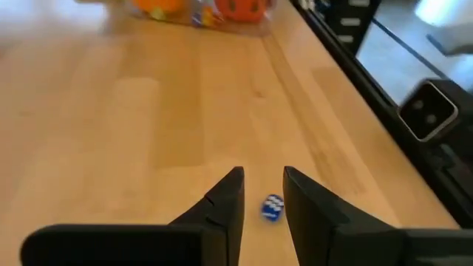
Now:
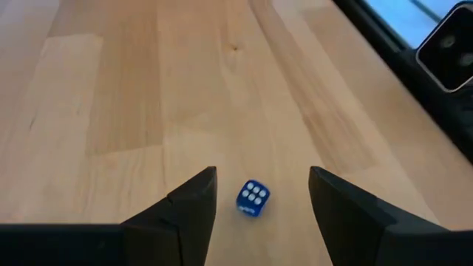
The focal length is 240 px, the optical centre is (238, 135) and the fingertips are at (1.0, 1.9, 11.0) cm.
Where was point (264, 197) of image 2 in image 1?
[282, 206]
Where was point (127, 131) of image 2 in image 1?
[180, 153]
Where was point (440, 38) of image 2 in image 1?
[413, 101]
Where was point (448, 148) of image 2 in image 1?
[420, 182]
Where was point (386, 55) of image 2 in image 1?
[377, 109]
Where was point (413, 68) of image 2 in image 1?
[396, 121]
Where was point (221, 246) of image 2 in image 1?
[251, 245]
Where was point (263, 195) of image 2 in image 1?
[281, 204]
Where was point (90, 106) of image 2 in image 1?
[152, 133]
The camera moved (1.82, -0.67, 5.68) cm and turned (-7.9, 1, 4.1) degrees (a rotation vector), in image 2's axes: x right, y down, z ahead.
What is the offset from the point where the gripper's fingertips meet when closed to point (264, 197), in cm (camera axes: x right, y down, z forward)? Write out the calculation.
In image 1: (282, 206)
Lens distortion: small
With the camera's turn undone = (282, 206) rotated by (7.9, -1, -4.1) degrees = (280, 168)
Shift in y = 168 - 197 = -29 px
Pixels from centre = 168 - 135 = 33 px
Depth = (focal length * move down - pixels from centre * move ahead) / shift = (240 * (-0.67) - 33 * 5.68) / (-29) = (-160.8 - 187.44) / (-29) = -348.24 / (-29) = 12.0 cm
Right of the camera = (x - centre x) * depth / focal length = (264 - 238) * 12.0 / 240 = 1.3 cm
Down from the camera = (y - centre y) * depth / focal length = (197 - 135) * 12.0 / 240 = 3.1 cm
From the fingertips = (right, down, depth) - fingertips = (1.3, 3.1, 12.0) - (1.0, 1.9, 11.0) = (0.3, 1.2, 1.0) cm
Between the fingers? maybe
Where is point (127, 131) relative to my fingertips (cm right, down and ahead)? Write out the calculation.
In image 1: (180, 153)
Lens distortion: small
With the camera's turn undone = (180, 153) rotated by (7.9, -1, -4.1) degrees = (176, 124)
Shift in x = 176 - 127 = 49 px
Pixels from centre = 176 - 238 = -62 px
Depth = (focal length * move right - pixels from centre * move ahead) / shift = (240 * 1.82 - (-62) * 5.68) / 49 = (436.8 - (-352.16)) / 49 = 788.96 / 49 = 16.1 cm
Right of the camera = (x - centre x) * depth / focal length = (127 - 238) * 16.1 / 240 = -7.4 cm
Down from the camera = (y - centre y) * depth / focal length = (131 - 135) * 16.1 / 240 = -0.3 cm
From the fingertips = (right, down, depth) - fingertips = (-7.4, -0.3, 16.1) - (1.0, 1.9, 11.0) = (-8.4, -2.2, 5.1) cm
Between the fingers? no
